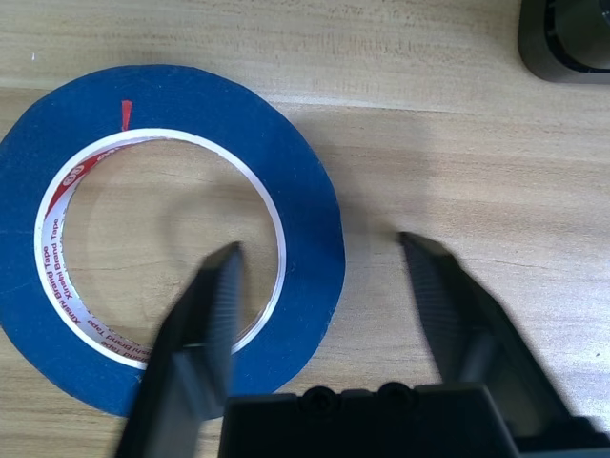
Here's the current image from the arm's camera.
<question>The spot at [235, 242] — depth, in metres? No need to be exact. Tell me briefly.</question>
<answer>That's 0.14m.</answer>
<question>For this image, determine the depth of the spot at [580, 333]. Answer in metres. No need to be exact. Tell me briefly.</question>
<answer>That's 0.15m.</answer>
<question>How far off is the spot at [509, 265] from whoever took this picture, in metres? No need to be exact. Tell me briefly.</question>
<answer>Estimated at 0.15m.</answer>
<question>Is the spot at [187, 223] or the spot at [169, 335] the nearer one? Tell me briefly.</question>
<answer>I'd say the spot at [169, 335].</answer>
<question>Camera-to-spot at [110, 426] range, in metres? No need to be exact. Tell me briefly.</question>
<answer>Around 0.15m.</answer>
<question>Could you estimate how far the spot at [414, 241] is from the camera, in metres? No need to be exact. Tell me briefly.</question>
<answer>It's roughly 0.12m from the lens.</answer>
